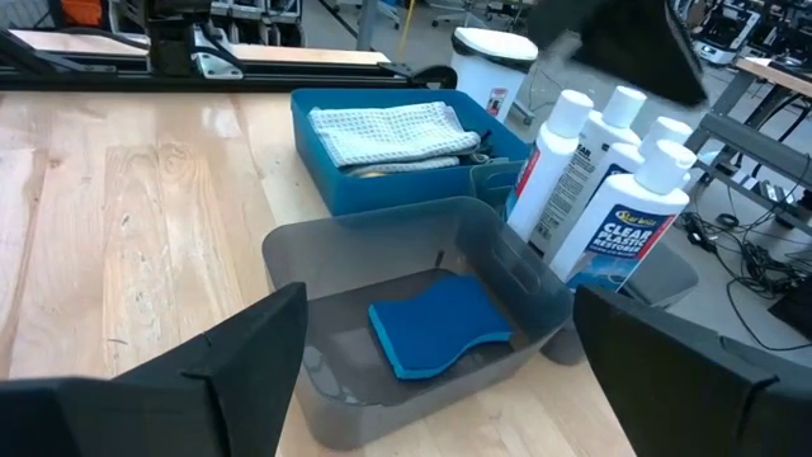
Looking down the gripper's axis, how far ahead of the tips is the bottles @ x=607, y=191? approximately 0.187 m
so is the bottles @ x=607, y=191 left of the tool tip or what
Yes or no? no
